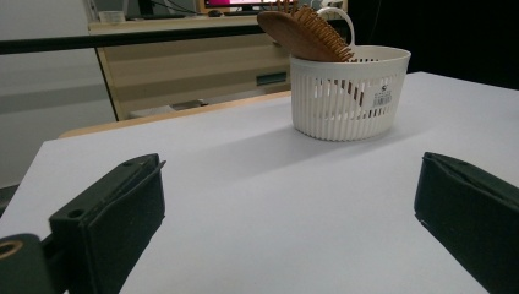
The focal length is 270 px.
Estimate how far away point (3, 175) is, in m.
1.221
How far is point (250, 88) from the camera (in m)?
1.642
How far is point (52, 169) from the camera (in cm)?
30.9
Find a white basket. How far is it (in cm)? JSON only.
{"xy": [344, 92], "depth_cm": 31.0}
